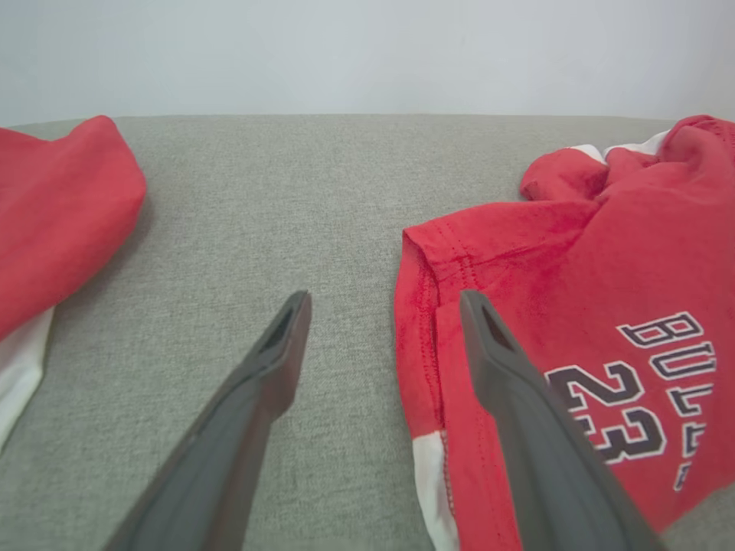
[INFO] point x=147, y=428 depth (inches): 5
[INFO] point x=281, y=378 to point x=90, y=227 straight line (inches): 6
[INFO] deeper of point x=281, y=378 and point x=90, y=227: point x=90, y=227
[INFO] point x=342, y=269 z distance from camera (inches): 8
[INFO] measured depth of point x=187, y=90 (inches): 20
